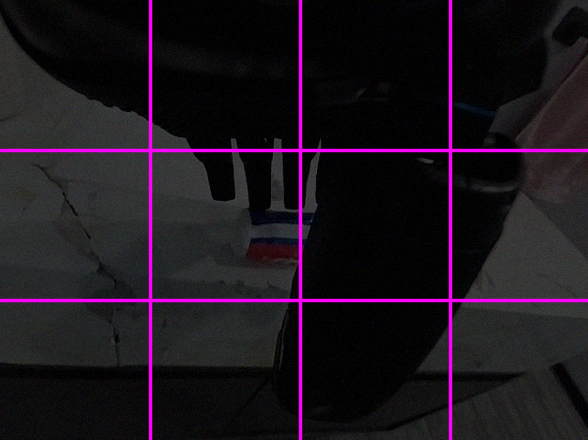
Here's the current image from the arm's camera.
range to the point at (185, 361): 28.7 cm
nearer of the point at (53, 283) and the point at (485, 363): the point at (53, 283)
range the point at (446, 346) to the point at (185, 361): 27.9 cm
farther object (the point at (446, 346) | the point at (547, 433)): the point at (547, 433)
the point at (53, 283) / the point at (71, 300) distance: 1.9 cm
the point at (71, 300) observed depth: 20.9 cm
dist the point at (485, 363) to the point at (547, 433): 106.5 cm
